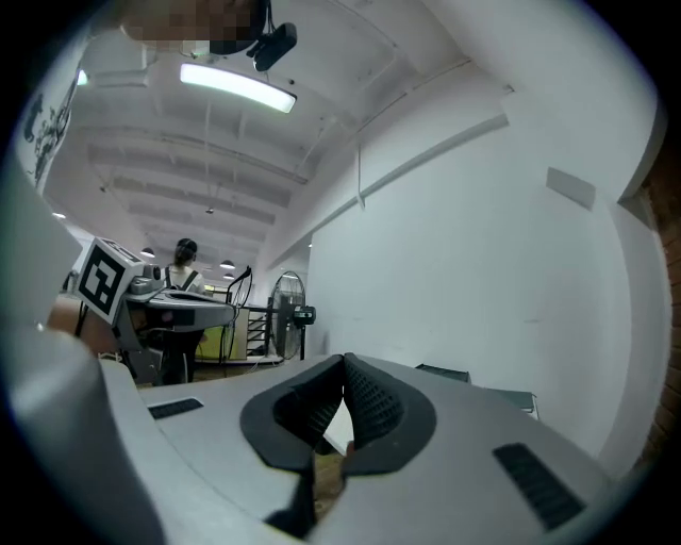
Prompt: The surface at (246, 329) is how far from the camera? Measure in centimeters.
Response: 256.2 cm

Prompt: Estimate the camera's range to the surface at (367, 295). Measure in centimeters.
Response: 126.3 cm

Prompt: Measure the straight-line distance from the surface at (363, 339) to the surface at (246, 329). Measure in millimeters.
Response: 2396 mm

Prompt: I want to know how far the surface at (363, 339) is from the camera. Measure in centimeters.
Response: 119.6 cm

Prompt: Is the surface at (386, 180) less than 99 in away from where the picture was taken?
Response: yes

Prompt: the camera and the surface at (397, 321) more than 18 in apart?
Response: yes

